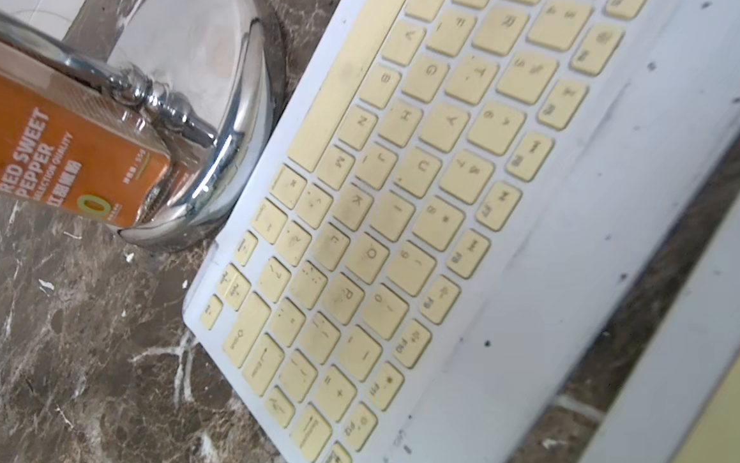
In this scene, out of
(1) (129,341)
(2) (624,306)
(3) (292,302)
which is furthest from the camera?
(1) (129,341)

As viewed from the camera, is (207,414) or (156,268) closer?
(207,414)

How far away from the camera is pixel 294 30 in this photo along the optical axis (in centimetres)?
21.3

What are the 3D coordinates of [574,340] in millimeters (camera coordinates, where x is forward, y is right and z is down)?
(120, 55, 28)

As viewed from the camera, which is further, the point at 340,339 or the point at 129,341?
the point at 129,341

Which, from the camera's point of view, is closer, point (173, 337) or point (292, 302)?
point (292, 302)

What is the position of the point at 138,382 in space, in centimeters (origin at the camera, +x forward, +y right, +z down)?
(21.6, -12.5, 7.6)

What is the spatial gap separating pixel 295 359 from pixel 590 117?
0.125 m

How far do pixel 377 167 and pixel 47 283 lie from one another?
0.273 m

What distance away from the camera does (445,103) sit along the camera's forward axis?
0.157 metres

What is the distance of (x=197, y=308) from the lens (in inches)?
7.81

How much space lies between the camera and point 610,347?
0.119 metres

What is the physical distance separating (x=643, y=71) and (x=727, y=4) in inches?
0.88

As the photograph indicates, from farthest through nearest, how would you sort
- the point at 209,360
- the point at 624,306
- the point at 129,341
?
the point at 129,341 → the point at 209,360 → the point at 624,306

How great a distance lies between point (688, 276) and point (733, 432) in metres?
0.035

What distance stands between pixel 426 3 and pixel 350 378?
134 millimetres

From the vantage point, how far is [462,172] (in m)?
0.147

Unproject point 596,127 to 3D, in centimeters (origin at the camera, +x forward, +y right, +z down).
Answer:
(13.1, 6.4, -2.7)

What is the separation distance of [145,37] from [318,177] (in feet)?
0.487

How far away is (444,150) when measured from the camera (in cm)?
15.3

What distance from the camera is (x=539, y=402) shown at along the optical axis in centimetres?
12.0

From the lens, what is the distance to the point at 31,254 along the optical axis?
312 millimetres

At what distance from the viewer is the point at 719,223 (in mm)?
114
